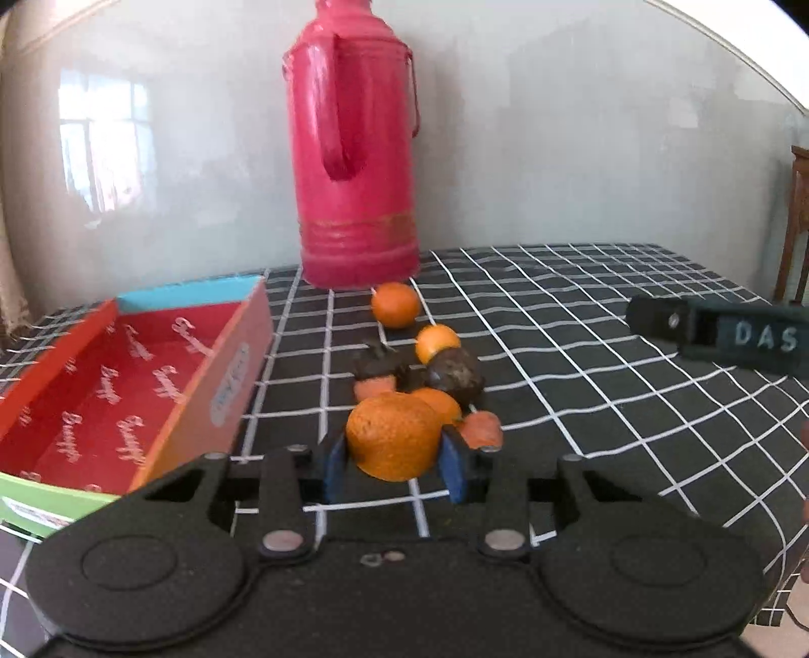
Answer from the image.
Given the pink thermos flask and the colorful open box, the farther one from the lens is the pink thermos flask.
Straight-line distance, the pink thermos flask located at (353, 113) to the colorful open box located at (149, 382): 0.314 meters.
